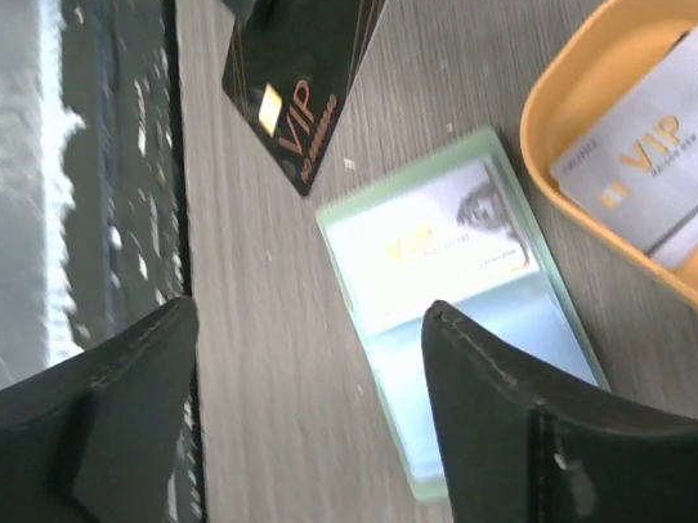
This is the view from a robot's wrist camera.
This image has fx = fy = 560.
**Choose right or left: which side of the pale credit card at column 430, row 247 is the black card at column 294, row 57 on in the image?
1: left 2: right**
1

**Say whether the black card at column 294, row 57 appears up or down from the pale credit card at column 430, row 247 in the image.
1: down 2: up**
2

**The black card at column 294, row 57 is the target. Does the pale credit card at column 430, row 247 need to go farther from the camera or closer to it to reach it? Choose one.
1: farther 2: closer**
2

